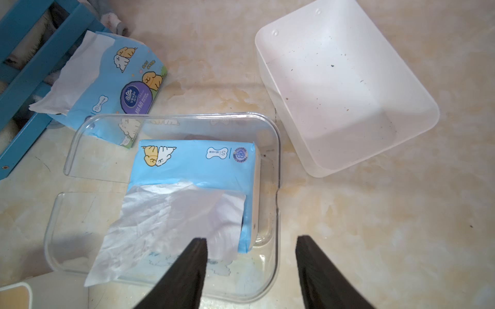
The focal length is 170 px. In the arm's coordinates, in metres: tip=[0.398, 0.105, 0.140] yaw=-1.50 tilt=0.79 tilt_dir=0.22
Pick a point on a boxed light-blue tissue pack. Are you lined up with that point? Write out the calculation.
Boxed light-blue tissue pack: pixel (217, 164)
Going straight down, the gripper lands at: (265, 229)
Offset right in the image ~ -0.042 m
Offset up in the image ~ 0.061 m
Image right, in the arm's axes = (cos(yaw), sin(yaw)) = (cos(-1.50), sin(-1.50)) = (0.071, -0.997)
Image up, in the arm's axes = (-sin(yaw), cos(yaw)) = (0.997, 0.071)
Move = offset right * image right + offset up * image up = -0.042 * (0.071, -0.997) + 0.061 * (0.997, 0.071) = (0.058, 0.046) m
Goal = tip + move = (0.398, 0.105) + (0.058, 0.046) = (0.456, 0.151) m
Length of the move = sqrt(0.058**2 + 0.046**2) = 0.074 m
Lined up (within 0.02 m)? 0.074 >= 0.02, so no
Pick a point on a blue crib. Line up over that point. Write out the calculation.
Blue crib: pixel (80, 13)
Going straight down, the gripper lands at: (265, 229)
Offset right in the image ~ -0.272 m
Offset up in the image ~ 0.284 m
Image right, in the arm's axes = (cos(yaw), sin(yaw)) = (cos(-1.50), sin(-1.50)) = (0.071, -0.997)
Image up, in the arm's axes = (-sin(yaw), cos(yaw)) = (0.997, 0.071)
Move = offset right * image right + offset up * image up = -0.272 * (0.071, -0.997) + 0.284 * (0.997, 0.071) = (0.264, 0.291) m
Goal = tip + move = (0.398, 0.105) + (0.264, 0.291) = (0.662, 0.396) m
Length of the move = sqrt(0.264**2 + 0.291**2) = 0.393 m
Lined up already (within 0.02 m)? 0.393 >= 0.02, so no
